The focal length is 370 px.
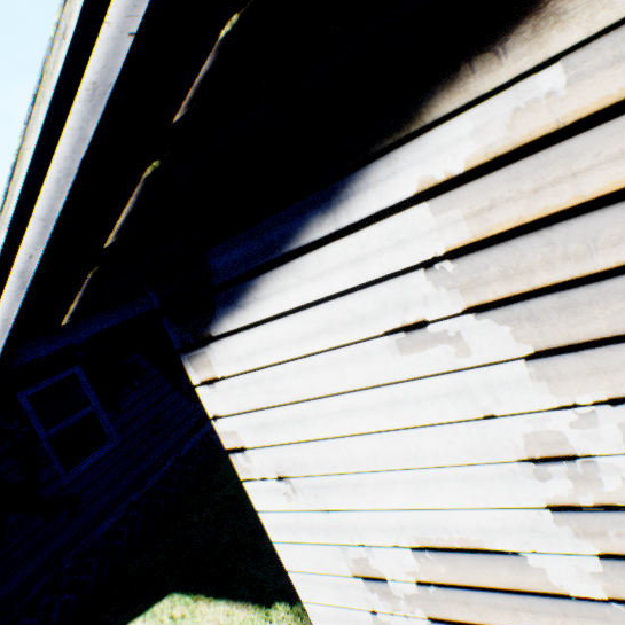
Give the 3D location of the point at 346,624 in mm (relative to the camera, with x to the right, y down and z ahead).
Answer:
(210, 1962, 2456)

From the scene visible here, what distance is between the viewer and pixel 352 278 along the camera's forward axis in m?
1.64

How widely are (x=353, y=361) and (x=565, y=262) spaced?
92 cm

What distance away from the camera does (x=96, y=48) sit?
114cm

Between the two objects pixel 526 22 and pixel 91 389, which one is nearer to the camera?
pixel 526 22

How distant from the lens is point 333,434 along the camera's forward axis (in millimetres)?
1980

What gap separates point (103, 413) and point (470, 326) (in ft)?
22.3

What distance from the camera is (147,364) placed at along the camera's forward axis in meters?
7.46

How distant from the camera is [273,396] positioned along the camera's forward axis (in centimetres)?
205

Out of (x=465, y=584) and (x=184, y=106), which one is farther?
(x=465, y=584)

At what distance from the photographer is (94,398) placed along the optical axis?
20.9 feet

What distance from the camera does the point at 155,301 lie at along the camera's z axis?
85.4 inches

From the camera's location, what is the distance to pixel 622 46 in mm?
1075

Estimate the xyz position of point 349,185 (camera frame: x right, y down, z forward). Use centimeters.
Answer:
(15, -53, 150)

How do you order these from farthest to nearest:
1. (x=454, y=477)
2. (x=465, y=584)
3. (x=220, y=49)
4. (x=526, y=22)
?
(x=465, y=584), (x=454, y=477), (x=220, y=49), (x=526, y=22)

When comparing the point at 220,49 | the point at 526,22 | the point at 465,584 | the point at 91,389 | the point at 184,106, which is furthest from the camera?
the point at 91,389

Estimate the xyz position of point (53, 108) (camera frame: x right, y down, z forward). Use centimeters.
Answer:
(-92, -72, 121)

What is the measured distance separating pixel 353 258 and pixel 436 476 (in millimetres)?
1110

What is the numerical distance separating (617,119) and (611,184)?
19 centimetres

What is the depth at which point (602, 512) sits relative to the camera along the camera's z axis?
158 centimetres

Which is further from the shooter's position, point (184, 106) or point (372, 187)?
point (184, 106)

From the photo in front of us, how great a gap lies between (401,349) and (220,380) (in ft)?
3.59

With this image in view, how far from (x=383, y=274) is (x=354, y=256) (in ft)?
0.48
